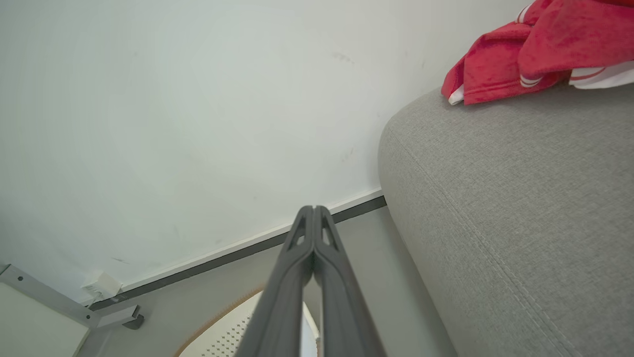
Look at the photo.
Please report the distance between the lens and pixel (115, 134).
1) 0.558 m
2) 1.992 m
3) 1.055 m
1
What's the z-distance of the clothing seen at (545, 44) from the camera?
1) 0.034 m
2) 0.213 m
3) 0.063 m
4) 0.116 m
2
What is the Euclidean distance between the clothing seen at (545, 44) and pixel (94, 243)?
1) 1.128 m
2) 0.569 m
1
